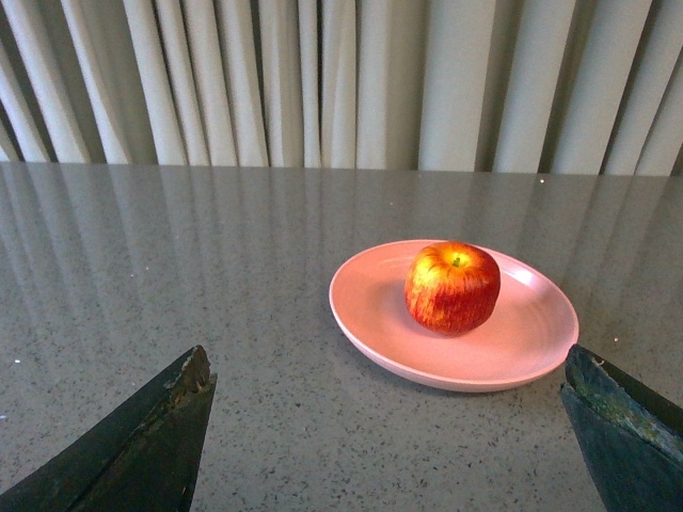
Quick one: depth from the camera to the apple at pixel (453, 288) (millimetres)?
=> approximately 303 millimetres
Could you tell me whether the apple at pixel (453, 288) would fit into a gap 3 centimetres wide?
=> no
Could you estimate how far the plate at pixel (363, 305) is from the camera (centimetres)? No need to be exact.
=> approximately 37 centimetres
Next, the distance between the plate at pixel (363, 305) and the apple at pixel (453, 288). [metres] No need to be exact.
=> approximately 0.09 metres
